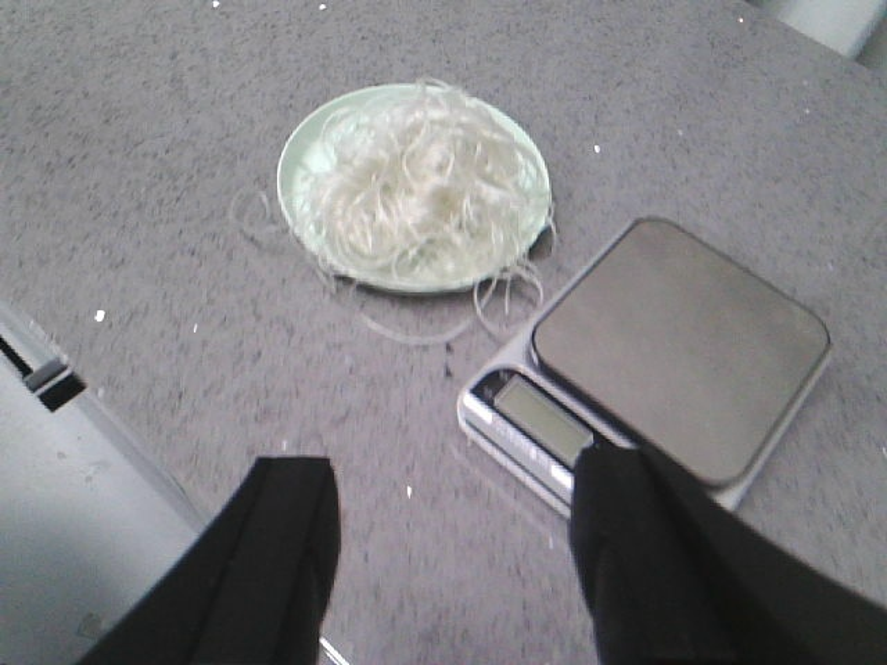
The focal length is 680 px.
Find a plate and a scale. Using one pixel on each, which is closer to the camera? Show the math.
Plate: pixel (302, 158), depth ≈ 47.4 cm
Scale: pixel (670, 349), depth ≈ 39.1 cm
Comparison: 39.1 < 47.4
Closer: scale
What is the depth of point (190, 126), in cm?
49.7
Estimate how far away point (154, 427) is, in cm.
37.7
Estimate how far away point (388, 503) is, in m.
0.37
